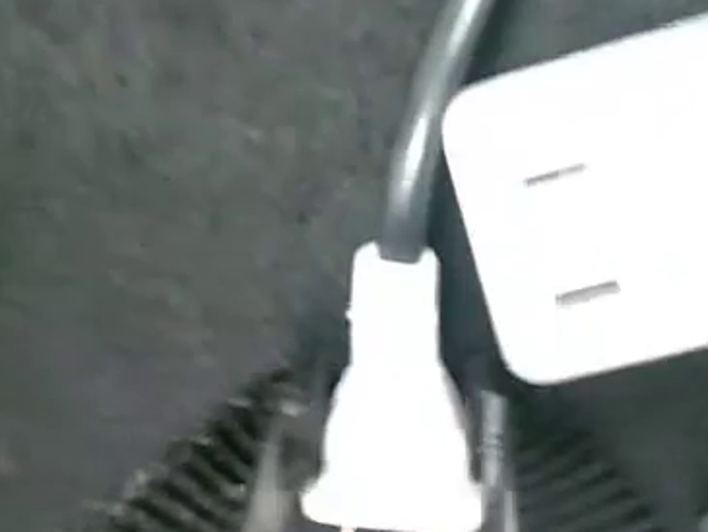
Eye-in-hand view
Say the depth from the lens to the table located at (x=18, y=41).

Somewhere near 9.3 centimetres.

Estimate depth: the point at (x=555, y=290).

8.8 centimetres, roughly.

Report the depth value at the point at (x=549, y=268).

That's 8.7 centimetres.

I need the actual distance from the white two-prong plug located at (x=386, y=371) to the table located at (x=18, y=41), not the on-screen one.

~5.3 centimetres

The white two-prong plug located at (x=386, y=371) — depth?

About 10.4 centimetres from the camera.

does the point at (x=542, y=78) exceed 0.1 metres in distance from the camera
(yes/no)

no

